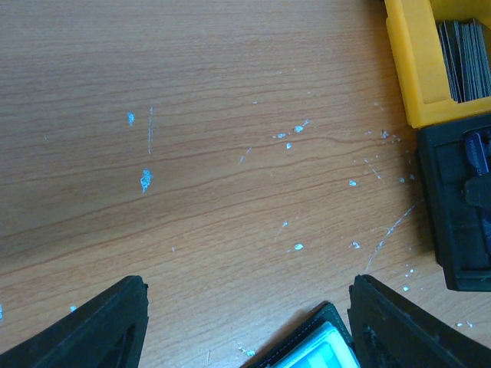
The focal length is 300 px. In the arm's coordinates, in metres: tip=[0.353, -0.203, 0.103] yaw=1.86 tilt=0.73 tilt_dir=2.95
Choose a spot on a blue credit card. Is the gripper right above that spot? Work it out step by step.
Blue credit card: pixel (476, 141)
Going straight down, the gripper lands at: (190, 272)
Offset right in the image ≈ 0.186 m
Offset up in the image ≈ 0.085 m
Image right, in the arm's axes = (cos(yaw), sin(yaw)) = (cos(1.86), sin(1.86)) = (-0.285, 0.958)
Image up, in the arm's axes = (-sin(yaw), cos(yaw)) = (-0.958, -0.285)
Move = offset right × image right + offset up × image up = 0.186 × (-0.285, 0.958) + 0.085 × (-0.958, -0.285) = (-0.134, 0.154) m
Target = tip + move = (0.353, -0.203) + (-0.134, 0.154) = (0.219, -0.049) m
Distance to move = √((-0.134)² + 0.154²) = 0.204 m
Lined up (within 0.02 m)? 0.204 ≥ 0.02, so no
